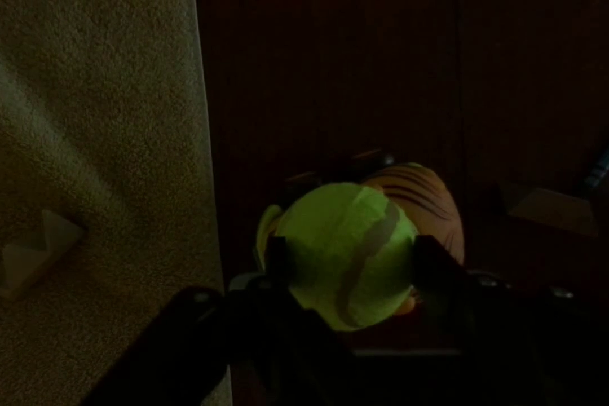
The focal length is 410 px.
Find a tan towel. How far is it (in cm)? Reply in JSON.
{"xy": [60, 107], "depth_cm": 24.6}
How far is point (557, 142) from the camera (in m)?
0.279
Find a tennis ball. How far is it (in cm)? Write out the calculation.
Pixel: (348, 232)
Edges: (331, 183), (371, 325)
Size in pixels = √((371 - 331)² + (325 - 183)²) = 148 px
Real size ≈ 5.9 cm
Depth = focal length · real size / size in pixels = 410 · 5.9 / 148 = 16.3 cm
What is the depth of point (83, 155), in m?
0.249
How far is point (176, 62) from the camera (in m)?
0.250
